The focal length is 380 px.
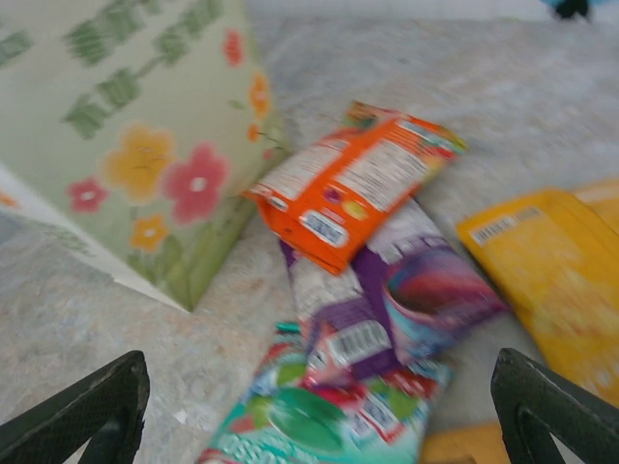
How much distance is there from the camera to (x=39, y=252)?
0.477 metres

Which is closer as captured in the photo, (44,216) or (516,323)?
(44,216)

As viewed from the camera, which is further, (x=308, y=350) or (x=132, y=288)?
(x=132, y=288)

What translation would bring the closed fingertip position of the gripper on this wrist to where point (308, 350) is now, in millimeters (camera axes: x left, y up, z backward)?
(5, -41, -147)

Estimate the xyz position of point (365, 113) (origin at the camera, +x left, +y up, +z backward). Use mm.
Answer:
(-51, 117, -371)

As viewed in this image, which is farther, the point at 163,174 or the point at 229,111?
the point at 229,111

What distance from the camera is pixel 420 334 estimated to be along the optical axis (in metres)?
0.229

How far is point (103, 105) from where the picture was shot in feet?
0.647

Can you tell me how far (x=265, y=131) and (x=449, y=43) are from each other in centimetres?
27.0

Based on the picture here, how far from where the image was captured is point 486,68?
0.406 meters

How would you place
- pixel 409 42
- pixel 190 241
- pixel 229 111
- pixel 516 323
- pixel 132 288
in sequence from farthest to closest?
1. pixel 409 42
2. pixel 132 288
3. pixel 190 241
4. pixel 229 111
5. pixel 516 323

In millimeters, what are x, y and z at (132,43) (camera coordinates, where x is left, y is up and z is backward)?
(97, 102, -202)

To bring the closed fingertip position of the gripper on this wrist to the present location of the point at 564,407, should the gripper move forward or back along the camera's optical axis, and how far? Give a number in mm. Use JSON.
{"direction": "back", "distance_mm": 27}

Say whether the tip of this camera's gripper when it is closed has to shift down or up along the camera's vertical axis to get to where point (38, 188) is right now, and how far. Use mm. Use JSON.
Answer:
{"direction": "up", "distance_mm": 57}

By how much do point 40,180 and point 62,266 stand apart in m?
0.312

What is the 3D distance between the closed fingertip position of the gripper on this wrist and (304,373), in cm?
15.3

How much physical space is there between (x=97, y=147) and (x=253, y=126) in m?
0.148

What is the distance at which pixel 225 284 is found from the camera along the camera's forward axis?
34.8 cm

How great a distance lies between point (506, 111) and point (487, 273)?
18.2cm

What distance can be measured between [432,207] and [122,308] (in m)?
0.312

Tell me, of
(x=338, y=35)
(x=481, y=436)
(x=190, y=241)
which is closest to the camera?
(x=481, y=436)

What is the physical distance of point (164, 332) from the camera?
0.339 meters

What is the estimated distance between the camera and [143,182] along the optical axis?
24.2cm

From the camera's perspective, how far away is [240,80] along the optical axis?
11.62 inches

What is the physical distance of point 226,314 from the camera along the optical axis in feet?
1.078

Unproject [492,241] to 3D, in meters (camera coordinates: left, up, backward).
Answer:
(-0.130, -0.006, -0.272)

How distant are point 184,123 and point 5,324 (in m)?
0.351
